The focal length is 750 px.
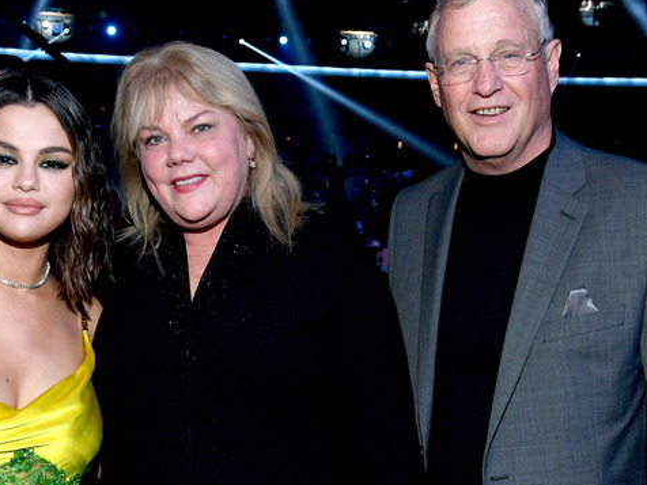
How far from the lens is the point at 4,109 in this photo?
171 cm

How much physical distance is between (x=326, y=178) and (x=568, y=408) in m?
7.96

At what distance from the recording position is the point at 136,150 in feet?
5.66

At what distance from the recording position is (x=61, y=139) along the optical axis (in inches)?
68.9

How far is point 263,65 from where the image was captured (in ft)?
47.3

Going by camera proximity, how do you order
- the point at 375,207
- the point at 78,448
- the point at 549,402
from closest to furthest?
the point at 549,402, the point at 78,448, the point at 375,207

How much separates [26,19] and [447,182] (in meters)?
13.3

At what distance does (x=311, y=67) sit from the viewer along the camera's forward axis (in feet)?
48.7

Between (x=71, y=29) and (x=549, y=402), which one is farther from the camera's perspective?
(x=71, y=29)

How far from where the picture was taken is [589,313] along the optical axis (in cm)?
152

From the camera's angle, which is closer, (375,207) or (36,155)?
(36,155)

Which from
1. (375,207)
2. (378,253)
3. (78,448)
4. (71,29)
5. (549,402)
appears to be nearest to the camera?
(549,402)

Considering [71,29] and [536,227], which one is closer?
[536,227]

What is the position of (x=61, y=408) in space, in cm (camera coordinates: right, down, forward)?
(-62, 39, 177)

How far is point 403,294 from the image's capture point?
1.86 meters

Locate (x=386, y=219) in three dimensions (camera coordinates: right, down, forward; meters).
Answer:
(0.55, -0.20, 6.54)

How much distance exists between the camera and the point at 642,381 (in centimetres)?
156

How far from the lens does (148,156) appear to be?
1649 millimetres

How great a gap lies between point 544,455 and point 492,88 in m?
0.78

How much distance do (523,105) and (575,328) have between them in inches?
20.0

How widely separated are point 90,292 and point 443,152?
49.5ft

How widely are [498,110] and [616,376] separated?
62 centimetres

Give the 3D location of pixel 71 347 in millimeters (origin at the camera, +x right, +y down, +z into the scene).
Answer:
(-636, 263, 1880)
